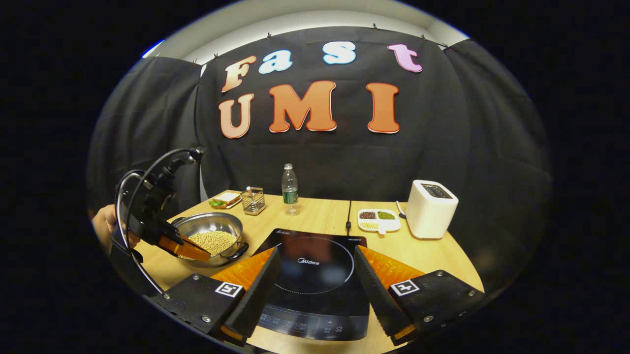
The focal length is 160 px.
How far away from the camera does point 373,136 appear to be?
25.90 inches

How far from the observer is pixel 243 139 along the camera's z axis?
0.81 metres

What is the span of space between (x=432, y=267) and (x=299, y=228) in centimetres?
45.4

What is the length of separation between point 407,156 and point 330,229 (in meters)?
0.53

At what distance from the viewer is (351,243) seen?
0.40m

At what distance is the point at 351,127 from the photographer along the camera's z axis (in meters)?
0.66

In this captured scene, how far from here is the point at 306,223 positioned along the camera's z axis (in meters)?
0.58

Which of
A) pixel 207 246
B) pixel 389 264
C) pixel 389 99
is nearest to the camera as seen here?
pixel 389 264

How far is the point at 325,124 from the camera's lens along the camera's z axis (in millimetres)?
684

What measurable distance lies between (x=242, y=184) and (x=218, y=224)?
0.52m

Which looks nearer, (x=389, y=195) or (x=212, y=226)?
(x=212, y=226)

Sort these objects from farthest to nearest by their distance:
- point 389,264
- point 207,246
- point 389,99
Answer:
point 389,99, point 207,246, point 389,264

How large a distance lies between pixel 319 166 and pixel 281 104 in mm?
407

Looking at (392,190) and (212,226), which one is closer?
(212,226)

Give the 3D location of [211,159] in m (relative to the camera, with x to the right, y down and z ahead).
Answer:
(-0.671, -0.250, 0.912)

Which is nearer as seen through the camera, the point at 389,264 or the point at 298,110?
the point at 389,264

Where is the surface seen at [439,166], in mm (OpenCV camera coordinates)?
(641, -149, 623)

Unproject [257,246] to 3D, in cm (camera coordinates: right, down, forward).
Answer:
(-16.7, 18.6, 45.1)

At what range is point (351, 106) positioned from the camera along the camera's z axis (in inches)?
24.34

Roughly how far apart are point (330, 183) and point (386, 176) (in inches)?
11.02

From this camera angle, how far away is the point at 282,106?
684 millimetres

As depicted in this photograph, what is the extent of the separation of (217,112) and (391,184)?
110.7 centimetres

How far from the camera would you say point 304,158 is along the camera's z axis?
780 millimetres
